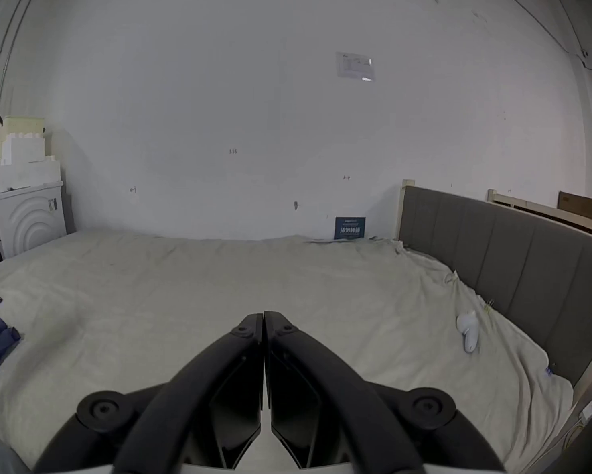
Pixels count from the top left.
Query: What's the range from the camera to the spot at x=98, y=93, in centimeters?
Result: 87.9
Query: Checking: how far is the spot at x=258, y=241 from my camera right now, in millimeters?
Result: 1153
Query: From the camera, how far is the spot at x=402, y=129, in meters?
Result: 1.117
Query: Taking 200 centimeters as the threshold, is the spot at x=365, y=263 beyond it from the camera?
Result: Nope.
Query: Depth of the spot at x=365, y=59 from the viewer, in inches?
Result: 38.6
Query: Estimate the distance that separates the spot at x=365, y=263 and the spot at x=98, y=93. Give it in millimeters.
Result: 1834
